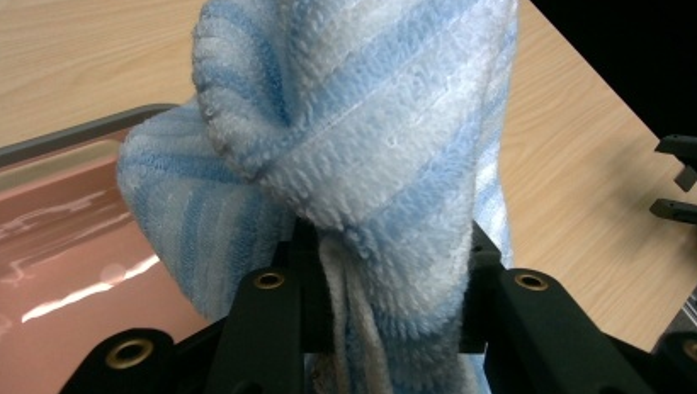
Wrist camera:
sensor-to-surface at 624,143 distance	49.6cm
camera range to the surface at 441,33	6.6cm
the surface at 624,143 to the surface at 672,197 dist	8.9cm
